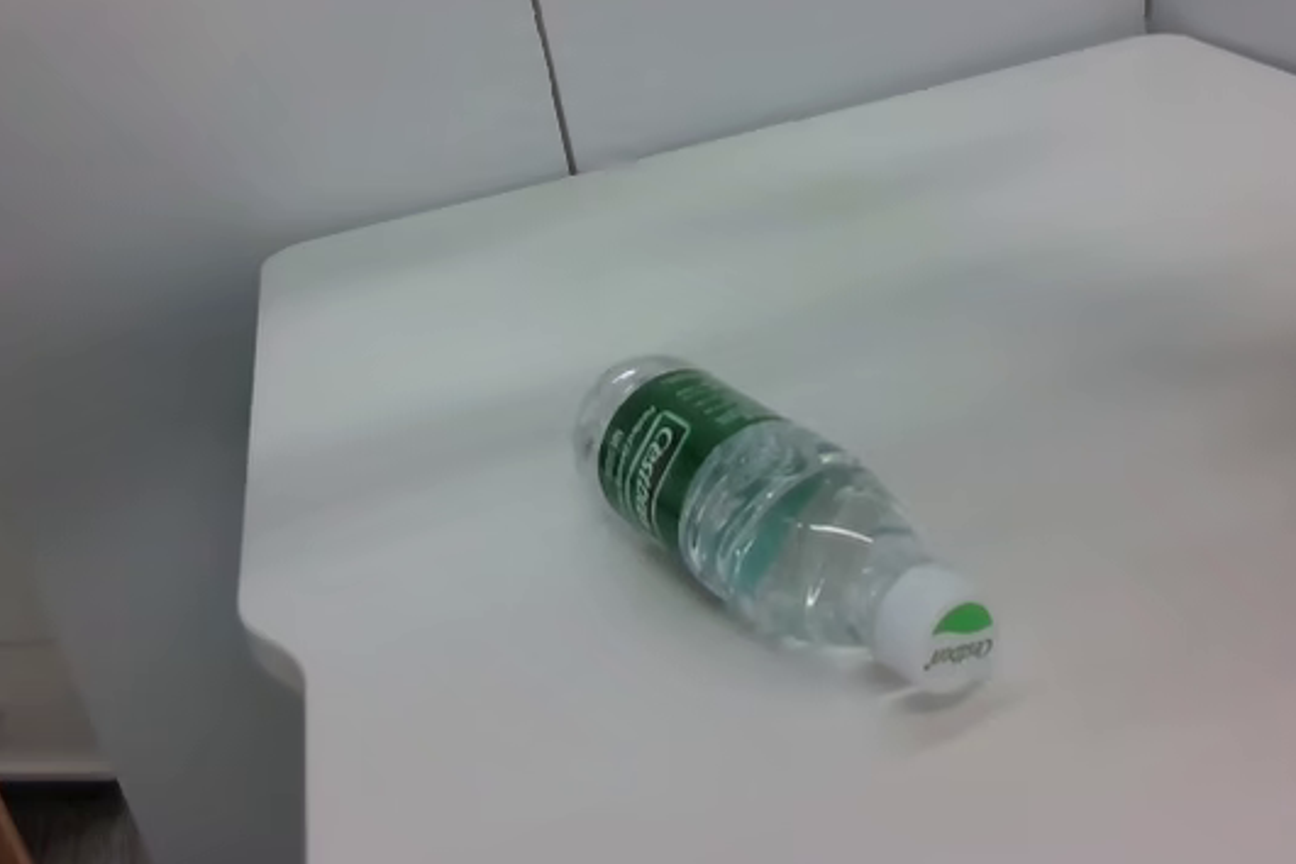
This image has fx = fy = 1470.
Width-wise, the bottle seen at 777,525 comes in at 6.1cm.
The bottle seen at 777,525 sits 44.2cm from the camera.
